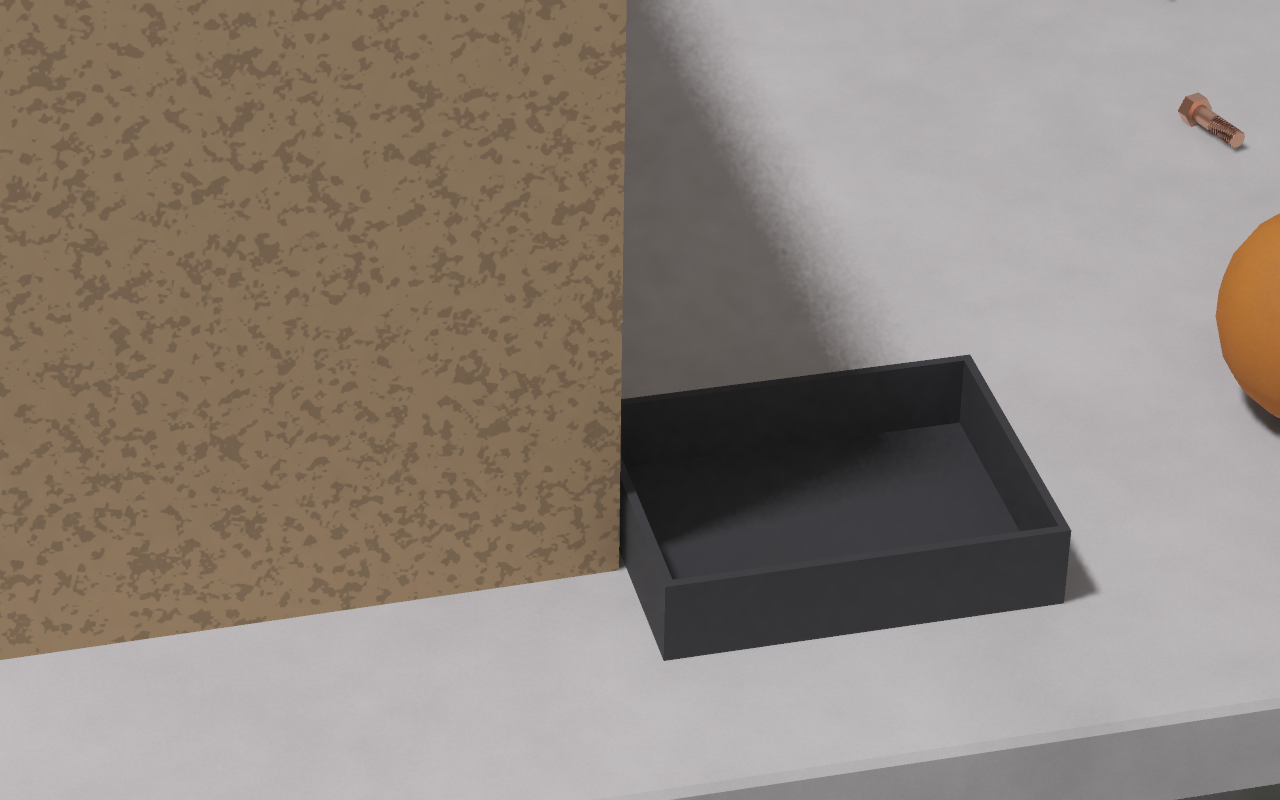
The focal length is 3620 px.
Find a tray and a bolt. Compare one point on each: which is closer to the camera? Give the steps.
Tray: pixel (831, 508), depth ≈ 100.1 cm
Bolt: pixel (1204, 116), depth ≈ 117.5 cm
Comparison: 100.1 < 117.5
Closer: tray
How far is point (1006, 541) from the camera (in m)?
0.95
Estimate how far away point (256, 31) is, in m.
0.86
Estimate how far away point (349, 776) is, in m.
0.91
